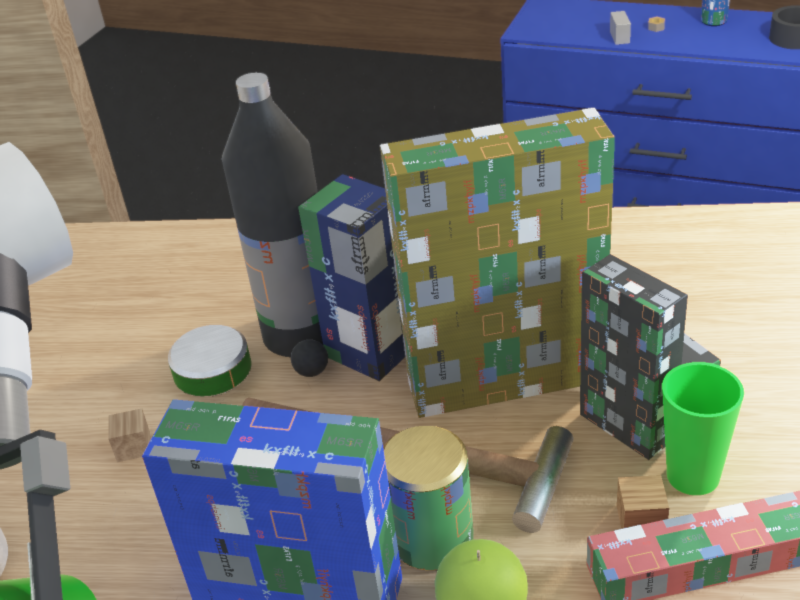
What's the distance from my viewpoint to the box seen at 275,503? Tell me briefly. The box seen at 275,503 sits 79.8 centimeters from the camera.
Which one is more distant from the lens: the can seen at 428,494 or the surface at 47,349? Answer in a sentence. Of the can seen at 428,494 and the surface at 47,349, the camera is farther from the surface at 47,349.
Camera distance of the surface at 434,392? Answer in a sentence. In camera coordinates, the surface at 434,392 has a depth of 105.9 centimeters.
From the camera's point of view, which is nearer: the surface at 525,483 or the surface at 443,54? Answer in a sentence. Of the surface at 525,483 and the surface at 443,54, the shallower in depth is the surface at 525,483.
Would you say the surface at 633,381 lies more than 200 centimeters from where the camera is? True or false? False.
